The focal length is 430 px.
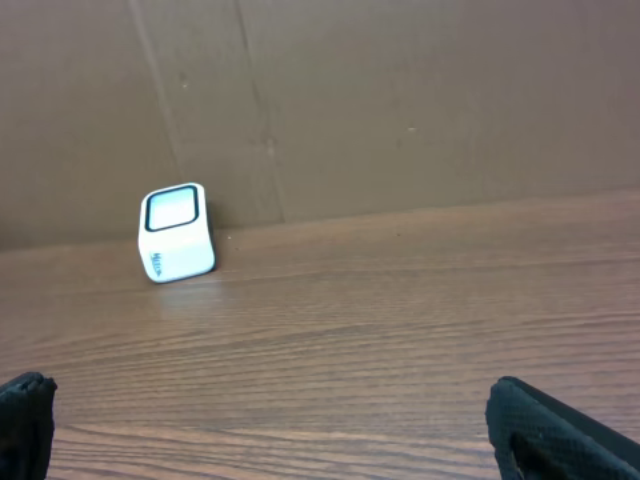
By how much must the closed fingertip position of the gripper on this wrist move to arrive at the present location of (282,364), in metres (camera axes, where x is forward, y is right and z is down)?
(0.281, -0.025, 0.074)

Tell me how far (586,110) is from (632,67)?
5.8cm

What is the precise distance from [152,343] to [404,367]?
251mm

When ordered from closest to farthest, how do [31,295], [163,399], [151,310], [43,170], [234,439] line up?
[234,439] → [163,399] → [151,310] → [31,295] → [43,170]

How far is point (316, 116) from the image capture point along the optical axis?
1.903 feet

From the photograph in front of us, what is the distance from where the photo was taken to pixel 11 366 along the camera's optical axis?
427mm

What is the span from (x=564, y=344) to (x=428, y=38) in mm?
366

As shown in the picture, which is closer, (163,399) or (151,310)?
(163,399)

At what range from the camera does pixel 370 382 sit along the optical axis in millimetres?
343

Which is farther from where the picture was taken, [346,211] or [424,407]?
[346,211]

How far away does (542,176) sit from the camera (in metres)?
0.581

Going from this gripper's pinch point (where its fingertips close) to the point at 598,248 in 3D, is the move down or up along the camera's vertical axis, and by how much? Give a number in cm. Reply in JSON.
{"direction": "up", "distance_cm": 2.6}

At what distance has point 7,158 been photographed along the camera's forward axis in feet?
2.225

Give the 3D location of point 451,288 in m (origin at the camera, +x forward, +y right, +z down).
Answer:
(0.440, 0.128, 0.048)

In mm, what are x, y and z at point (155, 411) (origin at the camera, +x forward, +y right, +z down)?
(345, -136, 141)

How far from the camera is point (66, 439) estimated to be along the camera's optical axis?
32.9 centimetres

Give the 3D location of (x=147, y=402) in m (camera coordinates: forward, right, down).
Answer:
(0.355, -0.147, 0.138)

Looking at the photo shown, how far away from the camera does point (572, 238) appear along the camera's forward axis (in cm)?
49.1

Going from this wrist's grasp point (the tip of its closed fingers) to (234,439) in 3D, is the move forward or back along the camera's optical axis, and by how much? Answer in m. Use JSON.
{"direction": "forward", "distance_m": 0.216}

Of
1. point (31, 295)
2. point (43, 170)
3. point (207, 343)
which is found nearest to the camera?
point (207, 343)

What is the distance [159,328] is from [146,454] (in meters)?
0.162

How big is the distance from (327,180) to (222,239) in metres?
0.178

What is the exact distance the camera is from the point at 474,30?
1.676ft

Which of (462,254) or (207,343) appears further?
(462,254)

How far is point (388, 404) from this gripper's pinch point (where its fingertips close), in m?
0.250

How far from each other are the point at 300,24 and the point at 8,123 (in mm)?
497

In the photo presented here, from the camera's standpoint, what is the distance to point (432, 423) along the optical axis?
0.302 metres
